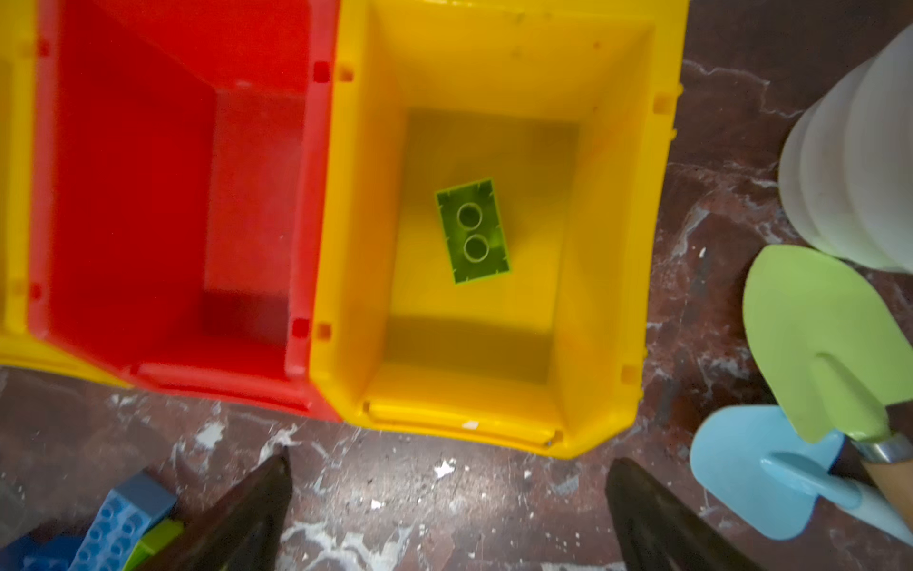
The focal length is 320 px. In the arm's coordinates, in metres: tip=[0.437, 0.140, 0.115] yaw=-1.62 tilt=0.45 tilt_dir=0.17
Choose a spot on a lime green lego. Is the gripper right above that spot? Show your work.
Lime green lego: pixel (473, 231)
Where the gripper would land: (456, 384)
Gap right in the picture ~ 0.010 m
Gap up in the picture ~ 0.075 m
Picture right, in the arm's axes = (cos(yaw), sin(yaw)) = (cos(-1.62), sin(-1.62)) = (-0.049, -0.999)
Picture up, in the arm's axes = (-sin(yaw), cos(yaw)) = (0.999, -0.049)
Move = gap right * picture right + gap up * picture up = 0.010 * (-0.049, -0.999) + 0.075 * (0.999, -0.049) = (0.074, -0.014) m
New position = tip + move = (0.437, 0.140) + (0.074, -0.014) = (0.511, 0.126) m
Length of the move = sqrt(0.074**2 + (-0.014)**2) = 0.075 m
Lined up (within 0.02 m)? 0.075 >= 0.02, so no
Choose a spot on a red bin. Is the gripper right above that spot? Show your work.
Red bin: pixel (148, 172)
Where the gripper would land: (456, 384)
Gap right in the picture ~ -0.160 m
Gap up in the picture ~ 0.105 m
Picture right, in the arm's axes = (cos(yaw), sin(yaw)) = (cos(-1.62), sin(-1.62)) = (-0.049, -0.999)
Picture up, in the arm's axes = (-sin(yaw), cos(yaw)) = (0.999, -0.049)
Move = gap right * picture right + gap up * picture up = -0.160 * (-0.049, -0.999) + 0.105 * (0.999, -0.049) = (0.113, 0.155) m
New position = tip + move = (0.437, 0.140) + (0.113, 0.155) = (0.550, 0.295) m
Length of the move = sqrt(0.113**2 + 0.155**2) = 0.192 m
Lined up (within 0.02 m)? 0.192 >= 0.02, so no
